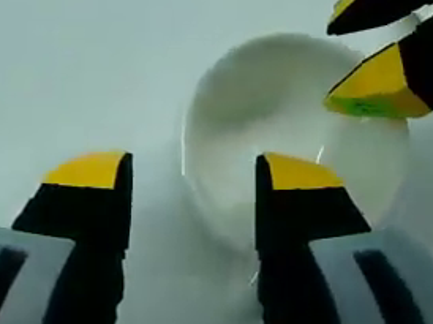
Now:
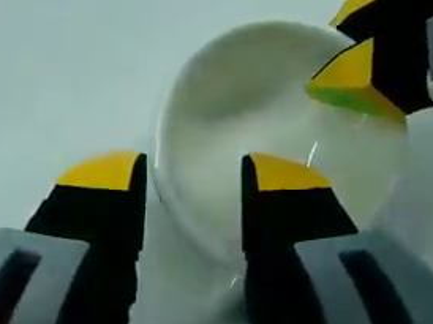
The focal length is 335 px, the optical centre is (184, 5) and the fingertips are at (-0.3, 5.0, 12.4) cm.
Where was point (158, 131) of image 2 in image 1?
[182, 138]
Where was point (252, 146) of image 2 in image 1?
[268, 149]
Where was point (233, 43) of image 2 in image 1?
[245, 54]
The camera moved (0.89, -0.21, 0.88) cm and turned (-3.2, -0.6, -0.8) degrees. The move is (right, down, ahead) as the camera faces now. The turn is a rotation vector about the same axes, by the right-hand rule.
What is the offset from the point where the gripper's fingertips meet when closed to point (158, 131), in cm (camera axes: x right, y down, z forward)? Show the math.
In image 1: (182, 138)
Lens distortion: small
Corrected for the turn = (182, 138) rotated by (3.2, 0.6, 0.8) degrees = (184, 117)
Disparity in x = 184 - 158 = 26 px
Pixels from centre = 184 - 184 = 0 px
Depth = (focal length * move right - pixels from centre * move ahead) / disparity = (335 * 0.89 - 0 * 0.88) / 26 = (298.15 - 0) / 26 = 298.15 / 26 = 11.5 cm
Right of the camera ≈ -0.9 cm
Down from the camera ≈ 4.5 cm
From the fingertips = (right, down, depth) - fingertips = (-0.9, 4.5, 11.5) - (-0.3, 5.0, 12.4) = (-0.6, -0.5, -0.9) cm
Is that point where the fingertips would close? yes
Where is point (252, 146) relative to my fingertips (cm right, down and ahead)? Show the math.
In image 1: (268, 149)
Lens distortion: too large to triangulate
Depth by eye ≈ 13.6 cm
Right of the camera ≈ 3.0 cm
Down from the camera ≈ 6.2 cm
From the fingertips = (right, down, depth) - fingertips = (3.0, 6.2, 13.6) - (-0.3, 5.0, 12.4) = (3.3, 1.2, 1.2) cm
Is that point where the fingertips would close? maybe
